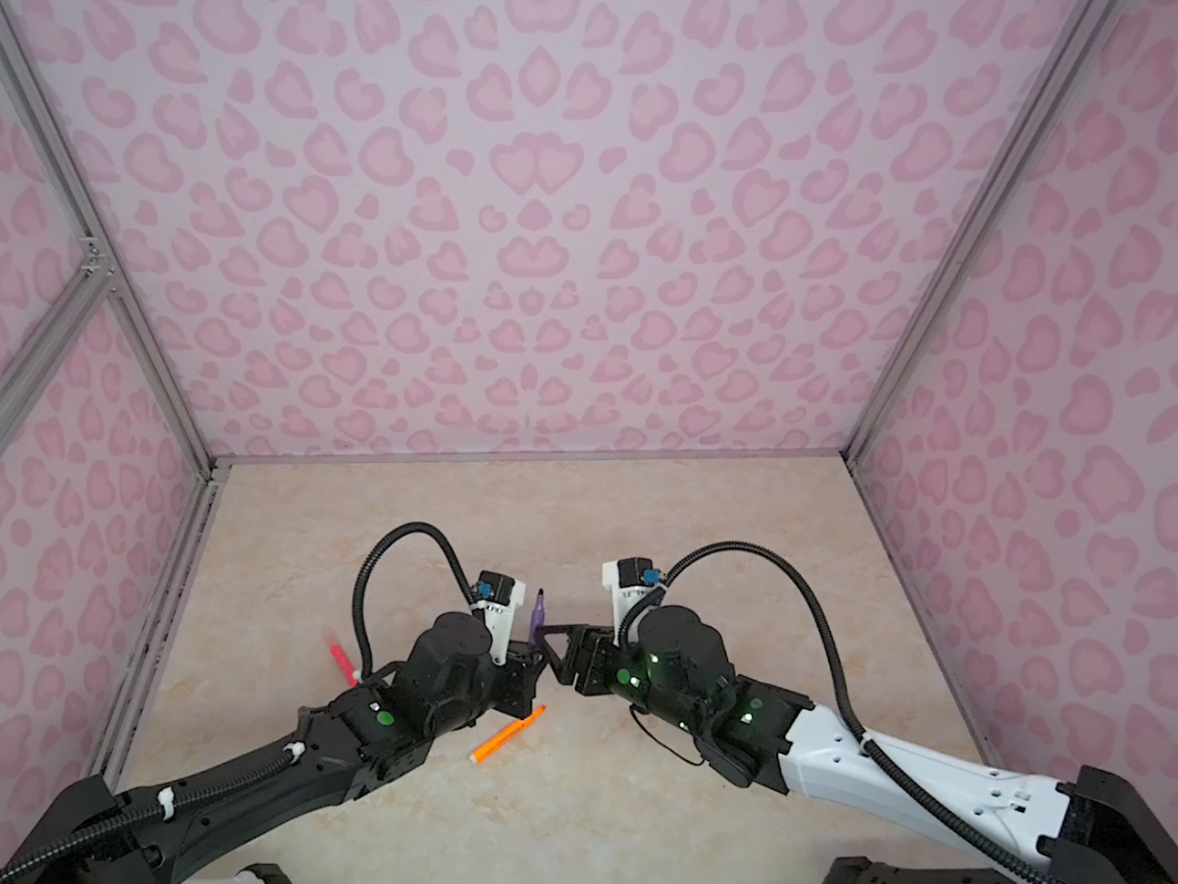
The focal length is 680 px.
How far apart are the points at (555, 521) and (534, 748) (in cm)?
39.0
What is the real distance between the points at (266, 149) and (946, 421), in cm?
104.3
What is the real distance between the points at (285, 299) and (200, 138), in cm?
23.2
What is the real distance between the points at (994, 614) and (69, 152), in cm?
135.9
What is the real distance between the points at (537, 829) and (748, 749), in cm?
35.4
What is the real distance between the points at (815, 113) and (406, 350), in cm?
63.8
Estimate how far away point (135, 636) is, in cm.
105.7
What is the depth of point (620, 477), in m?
1.209
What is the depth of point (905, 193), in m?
0.909
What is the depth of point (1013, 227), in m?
0.881
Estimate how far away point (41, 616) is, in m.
0.854
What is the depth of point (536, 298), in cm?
103.5
